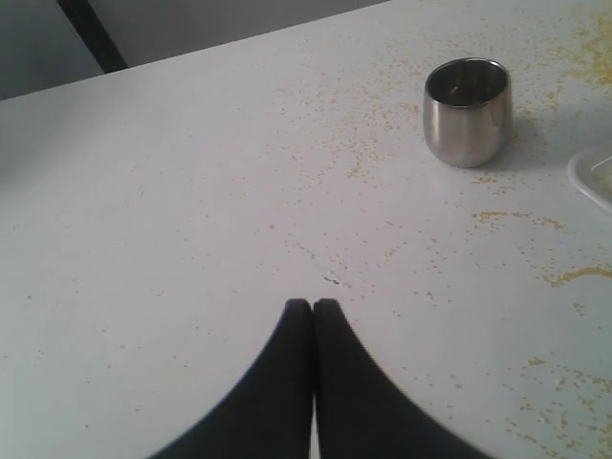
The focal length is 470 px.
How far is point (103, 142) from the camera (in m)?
0.603
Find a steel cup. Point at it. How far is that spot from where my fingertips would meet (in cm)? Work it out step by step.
Where the fingertips would meet: at (311, 333), depth ≈ 12.0 cm
Steel cup: at (468, 112), depth ≈ 37.7 cm
Forward = object depth − fingertip depth = 37.7 − 12.0 = 25.7 cm
Right of the fingertips ≈ 12.8 cm
Down from the fingertips ≈ -10.8 cm
Total distance = √(forward² + right² + down²) = √(25.7² + 12.8² + (-10.8)²) = 30.7 cm
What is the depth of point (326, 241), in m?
0.413
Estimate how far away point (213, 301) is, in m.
0.401
